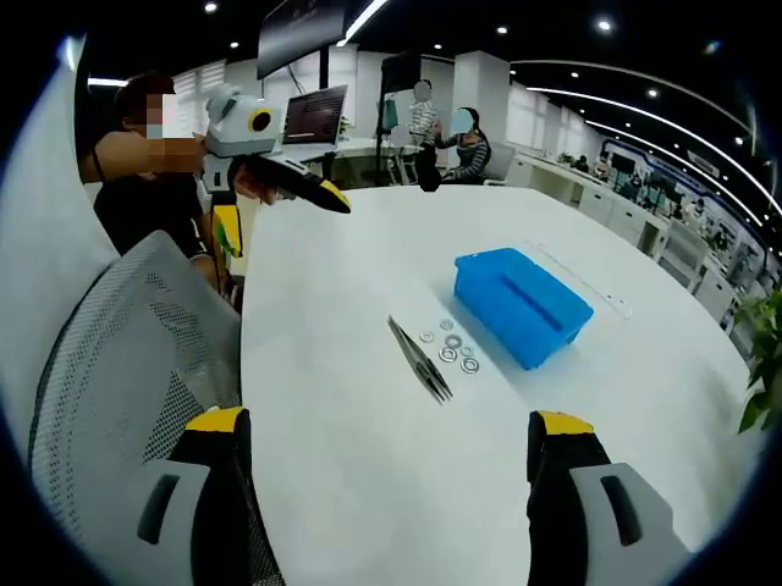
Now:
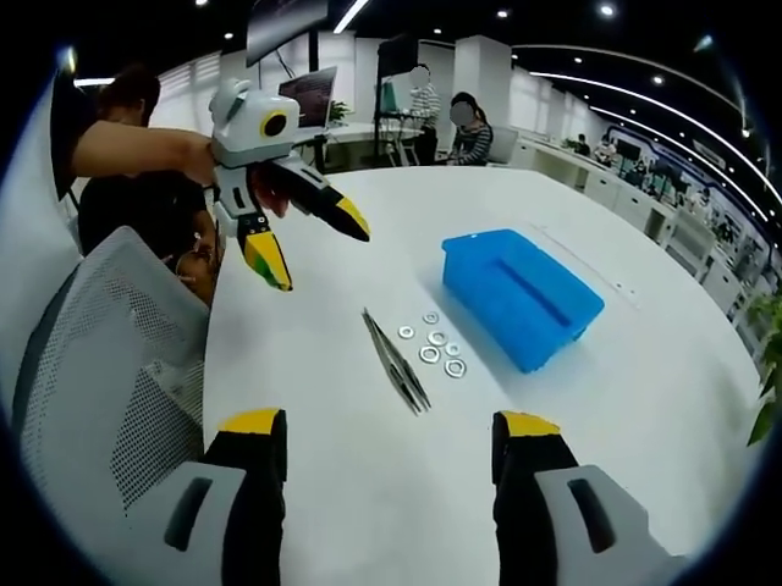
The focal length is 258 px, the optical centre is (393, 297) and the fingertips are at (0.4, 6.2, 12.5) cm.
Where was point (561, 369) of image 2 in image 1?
[558, 367]
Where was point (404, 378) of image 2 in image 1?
[429, 373]
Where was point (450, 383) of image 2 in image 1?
[466, 378]
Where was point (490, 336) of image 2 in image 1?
[497, 339]
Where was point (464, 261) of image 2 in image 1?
[473, 276]
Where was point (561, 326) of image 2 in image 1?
[555, 331]
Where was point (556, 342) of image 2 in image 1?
[552, 344]
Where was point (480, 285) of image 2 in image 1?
[487, 296]
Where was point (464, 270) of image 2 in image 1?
[473, 284]
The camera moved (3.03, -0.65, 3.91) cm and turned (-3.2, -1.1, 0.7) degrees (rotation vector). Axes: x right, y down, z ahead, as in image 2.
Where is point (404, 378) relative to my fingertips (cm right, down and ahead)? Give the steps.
In image 1: (429, 373)
Lens distortion: small
Corrected for the turn = (429, 373) rotated by (3.2, 1.1, -0.7) degrees = (434, 357)
Disparity in x = 434 − 404 = 30 px
Pixels from centre = 434 − 393 = 41 px
Depth = (focal length × move right − pixels from centre × move ahead) ÷ disparity = (258 × 3.03 − 41 × 3.91) ÷ 30 = (781.74 − 160.31) ÷ 30 = 621.43 ÷ 30 = 20.7 cm
Right of the camera ≈ 0.9 cm
Down from the camera ≈ 6.7 cm
From the fingertips = (right, down, depth) − fingertips = (0.9, 6.7, 20.7) − (0.4, 6.2, 12.5) = (0.5, 0.5, 8.2) cm
Is that point where the fingertips would close? no
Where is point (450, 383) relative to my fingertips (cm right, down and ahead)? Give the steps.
In image 1: (466, 378)
Lens distortion: too large to triangulate
Estimated depth ≈ 20.5 cm
Right of the camera ≈ 4.7 cm
Down from the camera ≈ 7.3 cm
From the fingertips = (right, down, depth) − fingertips = (4.7, 7.3, 20.5) − (0.4, 6.2, 12.5) = (4.3, 1.1, 8.0) cm
Is that point where the fingertips would close? no
